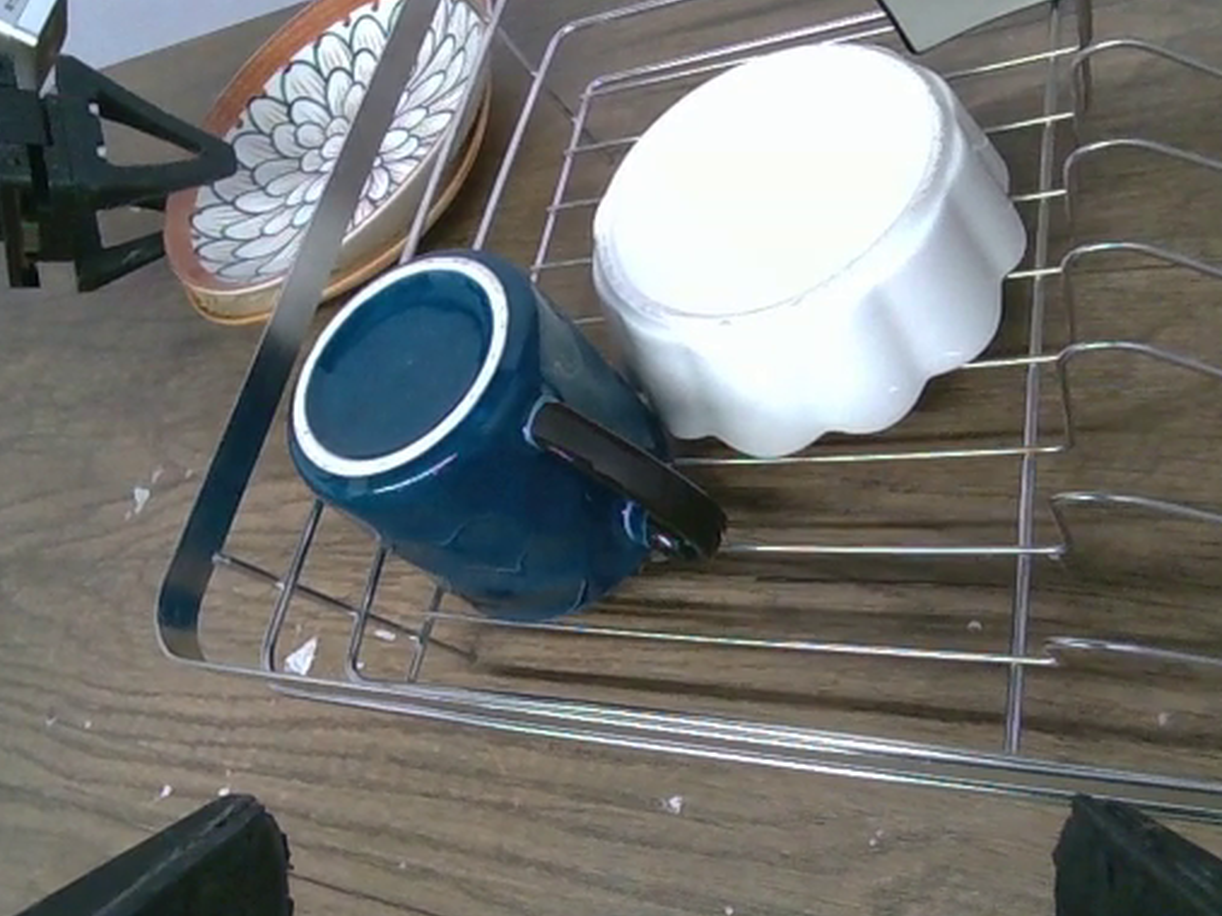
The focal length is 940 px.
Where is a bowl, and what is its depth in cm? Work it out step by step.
Position in the image: (808, 230)
Opposite edges: (629, 361), (985, 135)
Span in the image = √((985 − 629)² + (361 − 135)²) = 422 px
Physical span ≈ 12.5 cm
Depth = focal length × physical span ÷ span in the image = 940 × 12.5 ÷ 422 = 27.8 cm
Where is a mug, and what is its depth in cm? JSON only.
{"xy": [463, 423], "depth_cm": 23.3}
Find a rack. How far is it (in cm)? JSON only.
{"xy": [958, 627], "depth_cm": 27.5}
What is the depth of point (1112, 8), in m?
0.34
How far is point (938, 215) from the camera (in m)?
0.26
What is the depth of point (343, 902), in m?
0.32
